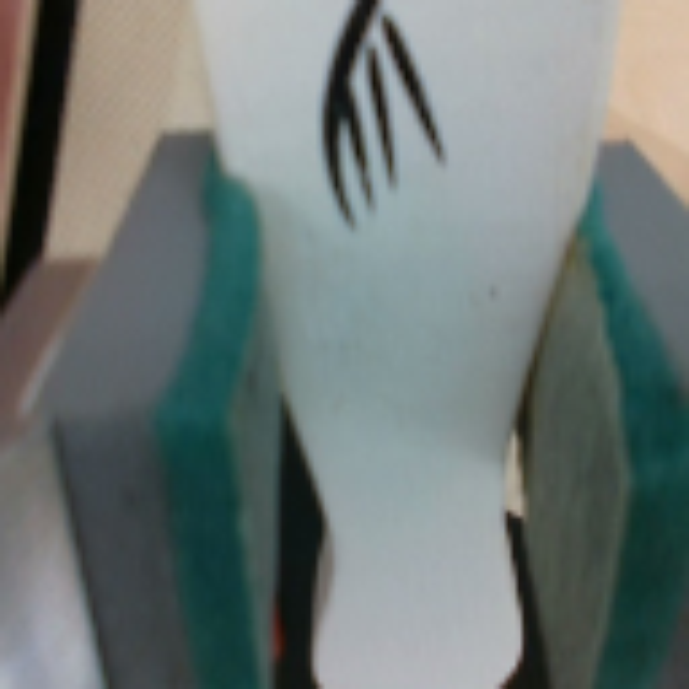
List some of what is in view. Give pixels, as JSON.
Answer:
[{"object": "white fish", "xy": [406, 244]}]

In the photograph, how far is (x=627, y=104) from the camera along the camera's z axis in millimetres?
261
